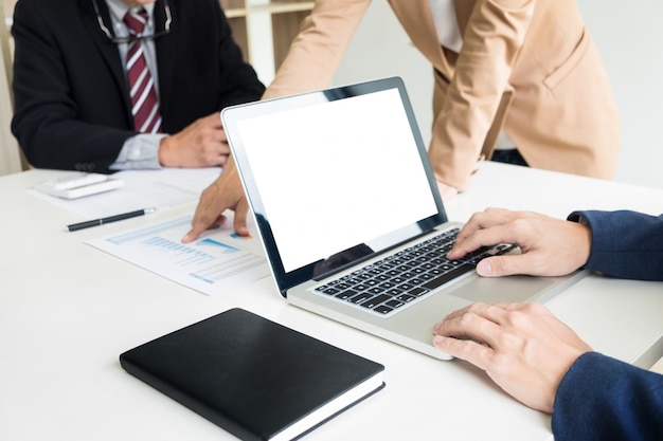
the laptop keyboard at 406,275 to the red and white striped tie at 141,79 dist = 1.1 m
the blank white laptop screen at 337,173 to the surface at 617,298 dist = 0.4 m
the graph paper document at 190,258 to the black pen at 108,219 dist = 0.2 m
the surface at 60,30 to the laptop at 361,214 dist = 1.0 m
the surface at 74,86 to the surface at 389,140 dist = 1.0 m
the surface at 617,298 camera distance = 1.3 m
